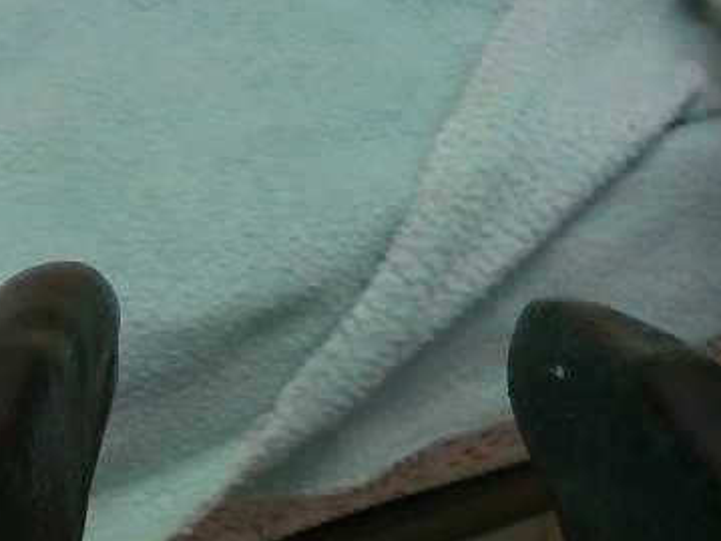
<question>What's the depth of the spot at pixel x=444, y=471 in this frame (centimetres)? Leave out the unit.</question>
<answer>36.3</answer>
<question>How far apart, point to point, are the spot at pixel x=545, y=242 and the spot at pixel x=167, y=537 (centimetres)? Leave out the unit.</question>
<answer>12.2</answer>
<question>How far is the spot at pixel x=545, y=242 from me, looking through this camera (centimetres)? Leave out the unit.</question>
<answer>22.0</answer>
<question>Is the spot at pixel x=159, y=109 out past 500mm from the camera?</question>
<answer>no</answer>
